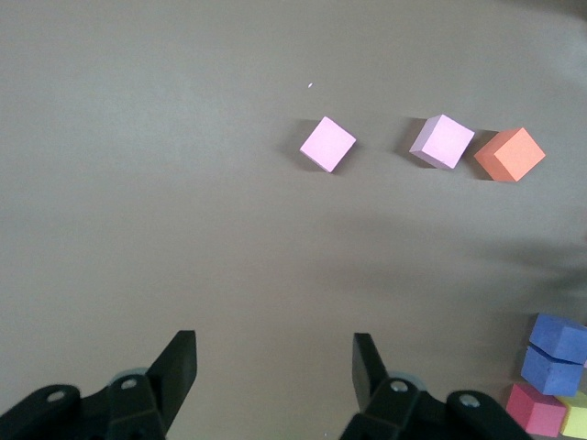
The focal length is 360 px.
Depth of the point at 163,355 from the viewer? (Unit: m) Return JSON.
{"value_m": 0.131}
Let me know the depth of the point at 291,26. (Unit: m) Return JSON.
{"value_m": 0.571}
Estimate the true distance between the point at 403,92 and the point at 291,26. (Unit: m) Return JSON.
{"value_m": 0.212}
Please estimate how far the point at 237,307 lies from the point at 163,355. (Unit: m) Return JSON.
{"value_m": 0.523}
